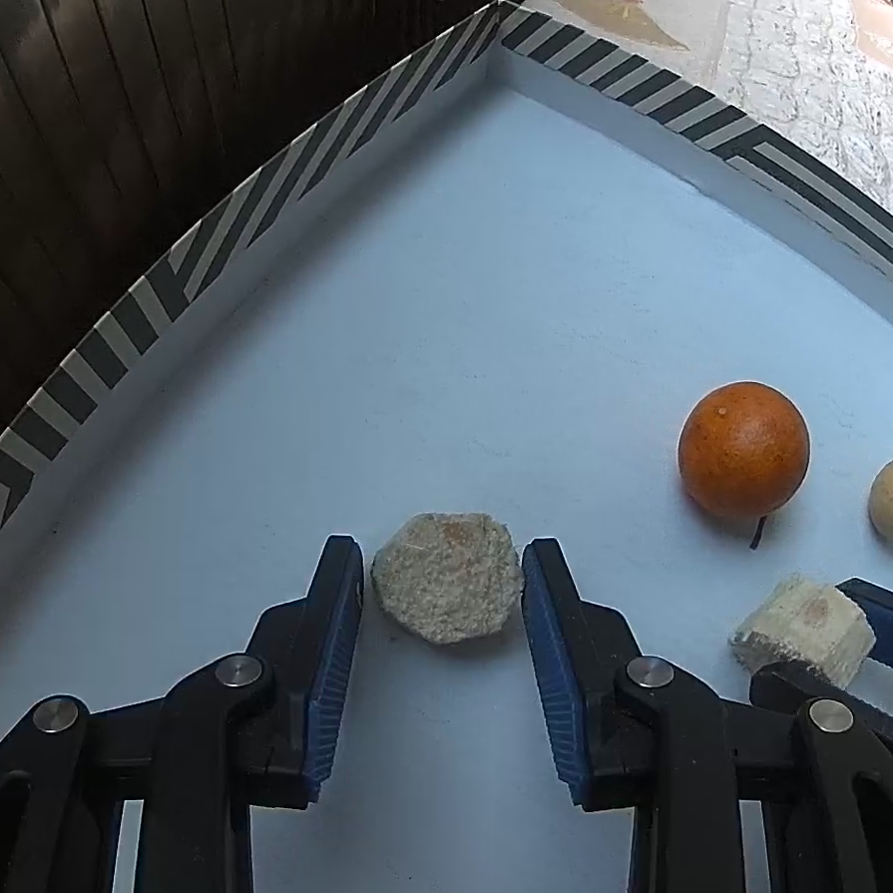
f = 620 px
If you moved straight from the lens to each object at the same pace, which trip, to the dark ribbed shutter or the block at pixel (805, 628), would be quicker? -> The block.
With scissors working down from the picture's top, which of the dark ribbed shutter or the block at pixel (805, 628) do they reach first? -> The dark ribbed shutter.
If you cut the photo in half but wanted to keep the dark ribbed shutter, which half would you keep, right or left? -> Left.
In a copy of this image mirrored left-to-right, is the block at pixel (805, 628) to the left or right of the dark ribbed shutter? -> Left.
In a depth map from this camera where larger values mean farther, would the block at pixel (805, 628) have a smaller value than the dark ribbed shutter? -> Yes.
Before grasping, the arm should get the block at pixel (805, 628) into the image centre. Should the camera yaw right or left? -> Right.
